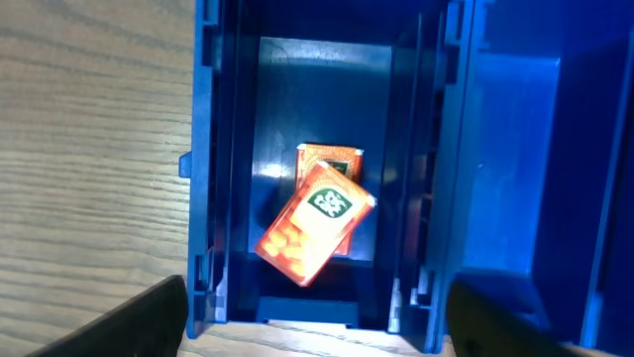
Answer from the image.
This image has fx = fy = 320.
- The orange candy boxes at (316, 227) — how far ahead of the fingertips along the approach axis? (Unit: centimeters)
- 5.7 centimeters
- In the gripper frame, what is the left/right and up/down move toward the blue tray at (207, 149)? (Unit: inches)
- left 1.4 inches, up 1.4 inches
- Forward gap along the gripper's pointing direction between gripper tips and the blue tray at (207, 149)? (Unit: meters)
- 0.029 meters
